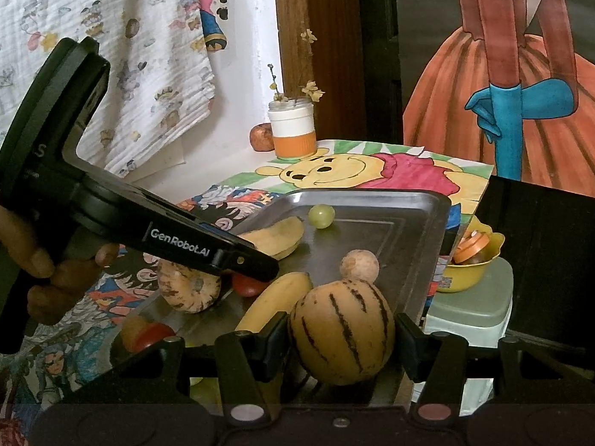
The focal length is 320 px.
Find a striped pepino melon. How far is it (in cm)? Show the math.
Position in the image: (341, 324)
Opposite edges: (328, 283), (358, 381)
Size in pixels = sqrt((358 - 328)^2 + (381 - 283)^2) = 102 px
Real size: about 4.2 cm
Depth = focal length * real size / size in pixels = 320 * 4.2 / 102 = 13.2 cm
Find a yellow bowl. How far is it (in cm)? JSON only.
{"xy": [457, 278], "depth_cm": 58.3}
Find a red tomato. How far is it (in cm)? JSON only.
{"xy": [156, 327], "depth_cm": 17.7}
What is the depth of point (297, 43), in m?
0.549
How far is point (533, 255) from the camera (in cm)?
71.9
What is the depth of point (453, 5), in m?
0.528
